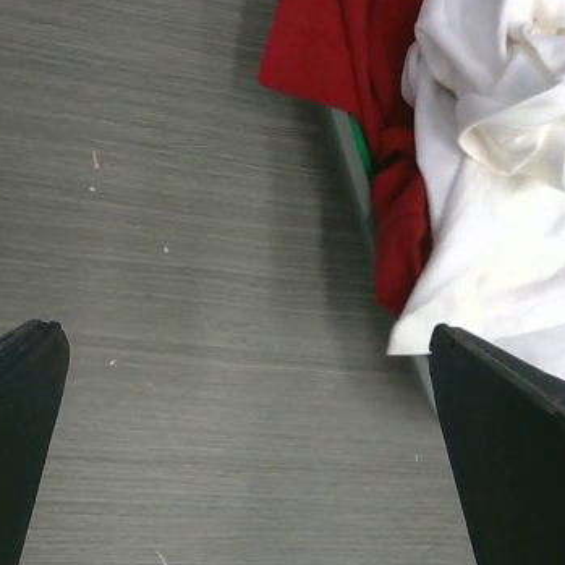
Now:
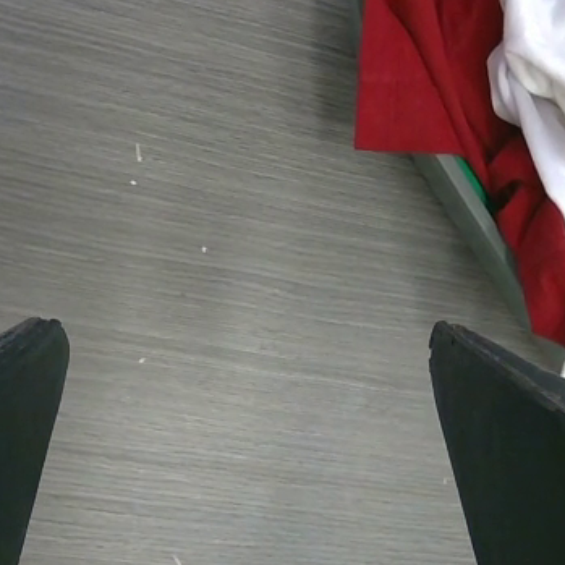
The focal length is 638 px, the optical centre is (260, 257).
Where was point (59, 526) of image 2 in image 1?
[41, 533]
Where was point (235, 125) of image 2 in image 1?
[188, 127]
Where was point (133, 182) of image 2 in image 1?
[92, 188]
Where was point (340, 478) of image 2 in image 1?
[315, 463]
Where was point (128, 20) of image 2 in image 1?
[77, 31]
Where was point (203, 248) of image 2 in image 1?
[165, 249]
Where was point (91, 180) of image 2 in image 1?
[50, 189]
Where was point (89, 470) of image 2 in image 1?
[68, 474]
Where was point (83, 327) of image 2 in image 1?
hidden
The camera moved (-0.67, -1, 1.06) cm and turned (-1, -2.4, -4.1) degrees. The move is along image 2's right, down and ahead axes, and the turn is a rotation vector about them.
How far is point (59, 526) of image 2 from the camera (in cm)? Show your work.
Match in image 1: (41, 533)
Lens distortion: small
With the camera's turn undone = (41, 533) rotated by (1, 2.4, 4.1) degrees = (54, 501)
Shift in y = 501 - 526 = -25 px
Pixels from centre = 501 - 257 = 244 px
Depth = (focal length * move down - pixels from centre * move ahead) / shift = (638 * (-1) - 244 * 1.06) / (-25) = (-638 - 258.64) / (-25) = -896.64 / (-25) = 35.9 cm
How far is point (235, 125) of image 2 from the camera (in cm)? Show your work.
Match in image 1: (188, 127)
Lens distortion: small
With the camera's turn undone = (188, 127) rotated by (1, 2.4, 4.1) degrees = (225, 112)
Shift in y = 112 - 125 = -13 px
Pixels from centre = 112 - 257 = -145 px
Depth = (focal length * move down - pixels from centre * move ahead) / shift = (638 * (-1) - (-145) * 1.06) / (-13) = (-638 - (-153.7)) / (-13) = -484.3 / (-13) = 37.3 cm
